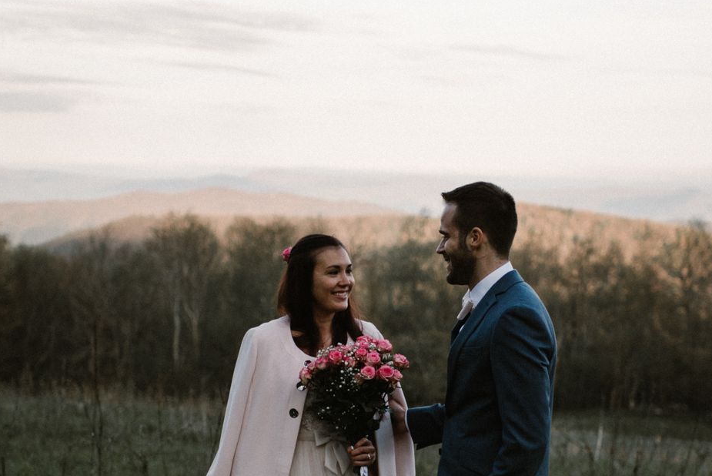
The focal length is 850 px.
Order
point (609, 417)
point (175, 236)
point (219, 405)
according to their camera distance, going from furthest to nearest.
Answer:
point (175, 236) → point (609, 417) → point (219, 405)

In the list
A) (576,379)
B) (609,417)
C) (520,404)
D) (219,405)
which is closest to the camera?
(520,404)

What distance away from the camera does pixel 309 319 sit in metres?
4.15

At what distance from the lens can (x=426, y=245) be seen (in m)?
64.2

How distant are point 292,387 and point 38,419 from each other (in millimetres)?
10198

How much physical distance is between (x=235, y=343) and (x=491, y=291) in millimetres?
52781

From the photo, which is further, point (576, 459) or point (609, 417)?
point (609, 417)

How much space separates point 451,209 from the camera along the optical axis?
377cm

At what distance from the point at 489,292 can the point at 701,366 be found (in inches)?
2103

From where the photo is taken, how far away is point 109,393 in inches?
703

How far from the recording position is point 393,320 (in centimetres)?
5721

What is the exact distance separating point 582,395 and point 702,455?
42.1m

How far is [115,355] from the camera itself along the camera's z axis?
4528 centimetres

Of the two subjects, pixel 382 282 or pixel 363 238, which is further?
pixel 363 238

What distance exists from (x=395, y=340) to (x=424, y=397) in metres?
6.52

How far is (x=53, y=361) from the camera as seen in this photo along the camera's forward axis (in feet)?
154

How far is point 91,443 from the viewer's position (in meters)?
11.3

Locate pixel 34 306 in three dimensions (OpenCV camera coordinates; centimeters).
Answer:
(-1913, 423, 5114)

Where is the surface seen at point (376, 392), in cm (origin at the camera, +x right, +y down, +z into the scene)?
(10, 71, 383)

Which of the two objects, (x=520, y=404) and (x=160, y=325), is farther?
(x=160, y=325)

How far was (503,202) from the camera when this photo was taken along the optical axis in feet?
12.3

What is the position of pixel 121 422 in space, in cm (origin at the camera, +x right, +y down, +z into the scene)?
(-369, 291, 1323)

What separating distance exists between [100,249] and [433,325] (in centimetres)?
2593
